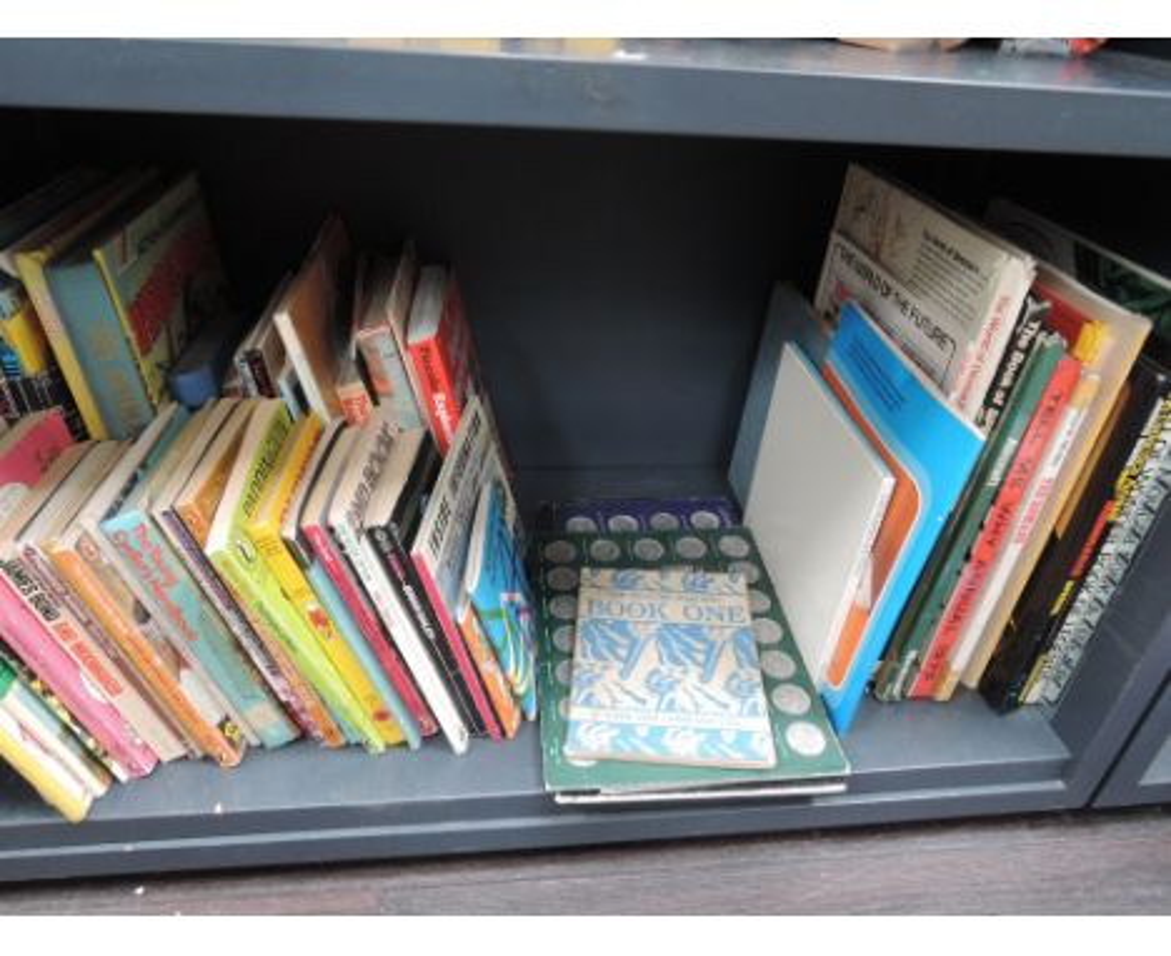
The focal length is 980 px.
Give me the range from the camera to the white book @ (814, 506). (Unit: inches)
The white book @ (814, 506) sits about 27.8 inches away.

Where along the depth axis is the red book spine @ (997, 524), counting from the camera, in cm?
Roughly 62.8 centimetres.

